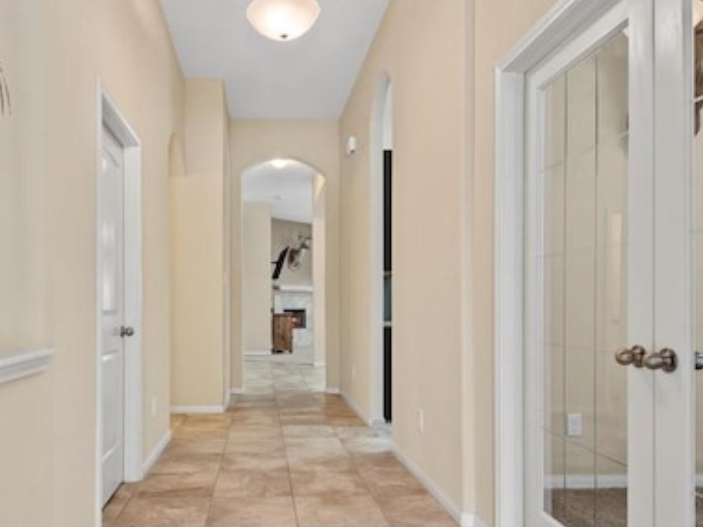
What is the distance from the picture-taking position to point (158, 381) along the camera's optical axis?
13.2ft

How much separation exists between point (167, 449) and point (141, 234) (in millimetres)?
1602

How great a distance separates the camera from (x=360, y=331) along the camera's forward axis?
5510 millimetres

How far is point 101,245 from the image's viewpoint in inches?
104

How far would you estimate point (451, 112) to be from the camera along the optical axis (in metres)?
3.09

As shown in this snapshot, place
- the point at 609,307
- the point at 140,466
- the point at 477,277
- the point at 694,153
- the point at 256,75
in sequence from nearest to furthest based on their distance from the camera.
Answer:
the point at 694,153 < the point at 609,307 < the point at 477,277 < the point at 140,466 < the point at 256,75

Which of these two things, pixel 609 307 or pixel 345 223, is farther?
pixel 345 223

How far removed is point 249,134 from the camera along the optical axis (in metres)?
6.70

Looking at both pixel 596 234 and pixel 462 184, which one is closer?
pixel 596 234

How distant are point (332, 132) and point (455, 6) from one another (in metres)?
3.85

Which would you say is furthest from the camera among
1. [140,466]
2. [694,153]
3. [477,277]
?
[140,466]

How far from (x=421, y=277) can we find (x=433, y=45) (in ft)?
4.06

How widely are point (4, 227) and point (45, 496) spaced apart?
0.87 meters

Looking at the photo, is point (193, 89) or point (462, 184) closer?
point (462, 184)

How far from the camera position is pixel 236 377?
6.83 m

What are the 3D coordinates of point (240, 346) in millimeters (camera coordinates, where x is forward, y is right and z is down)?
(6900, -1286, 950)

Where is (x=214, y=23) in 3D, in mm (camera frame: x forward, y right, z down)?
(4485, -1007, -1730)

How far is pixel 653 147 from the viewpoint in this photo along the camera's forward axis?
1793 mm

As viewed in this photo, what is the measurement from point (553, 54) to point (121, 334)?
2.47m

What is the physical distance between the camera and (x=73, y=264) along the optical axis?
2.20 metres

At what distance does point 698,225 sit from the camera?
1.65 meters

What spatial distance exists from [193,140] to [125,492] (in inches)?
131

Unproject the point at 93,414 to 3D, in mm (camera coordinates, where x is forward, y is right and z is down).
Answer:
(2427, -1079, 632)
